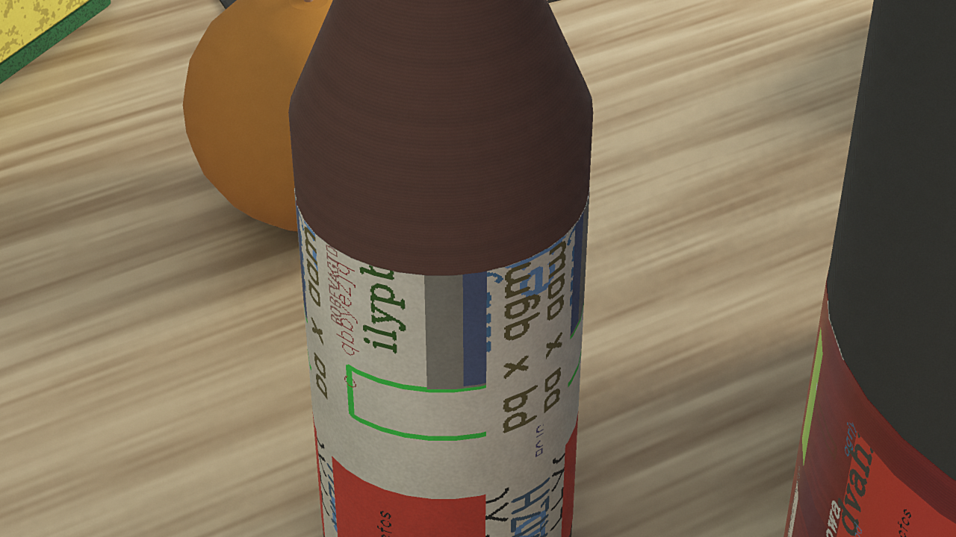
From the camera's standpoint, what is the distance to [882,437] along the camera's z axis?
216 millimetres

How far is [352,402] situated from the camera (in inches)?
13.40

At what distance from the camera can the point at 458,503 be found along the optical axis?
0.35 m

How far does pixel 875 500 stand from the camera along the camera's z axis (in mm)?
222

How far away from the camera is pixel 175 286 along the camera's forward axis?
0.47 metres

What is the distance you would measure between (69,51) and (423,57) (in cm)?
30.1

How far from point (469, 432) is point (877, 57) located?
0.506 ft

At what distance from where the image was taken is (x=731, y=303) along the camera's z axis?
47.0 centimetres

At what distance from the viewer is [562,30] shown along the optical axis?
57.6cm

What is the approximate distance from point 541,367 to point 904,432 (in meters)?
0.13

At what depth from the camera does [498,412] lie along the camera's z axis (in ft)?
1.10

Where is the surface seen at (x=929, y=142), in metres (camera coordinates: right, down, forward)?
(0.049, -0.014, 0.191)

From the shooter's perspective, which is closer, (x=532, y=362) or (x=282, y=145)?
(x=532, y=362)

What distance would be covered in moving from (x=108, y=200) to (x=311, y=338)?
0.589 ft

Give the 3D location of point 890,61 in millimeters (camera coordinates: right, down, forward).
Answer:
(46, -23, 197)

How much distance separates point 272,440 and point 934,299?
25.6cm

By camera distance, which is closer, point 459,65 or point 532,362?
point 459,65

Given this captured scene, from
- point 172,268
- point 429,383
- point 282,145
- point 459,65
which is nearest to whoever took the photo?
point 459,65

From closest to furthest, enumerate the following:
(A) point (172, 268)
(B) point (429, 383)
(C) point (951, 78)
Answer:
(C) point (951, 78) < (B) point (429, 383) < (A) point (172, 268)

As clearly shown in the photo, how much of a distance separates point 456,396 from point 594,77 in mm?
243

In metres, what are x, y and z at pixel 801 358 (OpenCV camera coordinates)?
(0.084, 0.023, 0.453)

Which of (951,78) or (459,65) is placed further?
(459,65)

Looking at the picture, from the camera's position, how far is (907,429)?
21.1 cm
